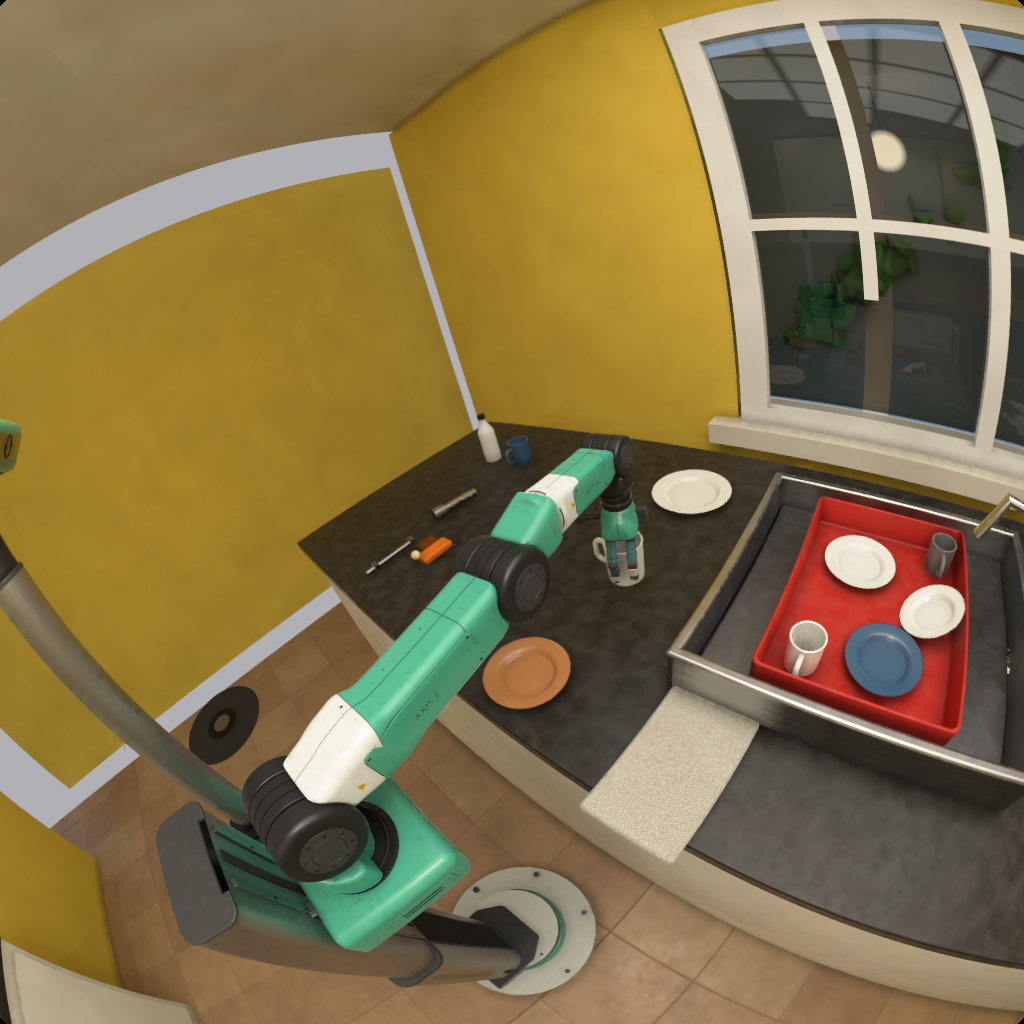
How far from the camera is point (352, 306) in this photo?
257.6cm

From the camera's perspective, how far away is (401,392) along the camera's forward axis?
300.8 cm

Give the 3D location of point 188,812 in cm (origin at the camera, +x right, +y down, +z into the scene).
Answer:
(-38.3, 35.6, 32.3)

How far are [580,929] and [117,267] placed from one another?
366.6 cm

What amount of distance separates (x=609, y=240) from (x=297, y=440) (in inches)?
85.74

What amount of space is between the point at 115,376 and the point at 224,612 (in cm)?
165.6

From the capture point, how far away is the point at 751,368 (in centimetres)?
136.1

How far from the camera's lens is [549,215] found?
1.573 metres

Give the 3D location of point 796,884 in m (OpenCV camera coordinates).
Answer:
(0.396, 0.518, 0.348)

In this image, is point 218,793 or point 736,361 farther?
point 736,361

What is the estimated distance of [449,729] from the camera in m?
1.720

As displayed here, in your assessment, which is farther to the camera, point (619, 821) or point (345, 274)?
point (345, 274)

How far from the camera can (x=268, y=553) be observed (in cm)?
256.6

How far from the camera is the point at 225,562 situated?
2.361m

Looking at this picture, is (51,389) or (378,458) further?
(378,458)

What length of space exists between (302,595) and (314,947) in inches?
110.56

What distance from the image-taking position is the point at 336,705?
0.407m

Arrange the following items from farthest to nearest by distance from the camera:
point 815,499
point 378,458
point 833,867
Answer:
point 378,458 > point 815,499 > point 833,867

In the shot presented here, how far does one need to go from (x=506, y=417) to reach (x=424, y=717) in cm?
229.1

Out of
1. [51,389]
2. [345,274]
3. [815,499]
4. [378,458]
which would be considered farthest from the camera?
[378,458]

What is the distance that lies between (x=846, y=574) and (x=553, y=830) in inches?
49.64

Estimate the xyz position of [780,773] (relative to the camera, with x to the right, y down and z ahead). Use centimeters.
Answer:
(42.4, 41.3, 50.5)

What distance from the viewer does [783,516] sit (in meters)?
0.976
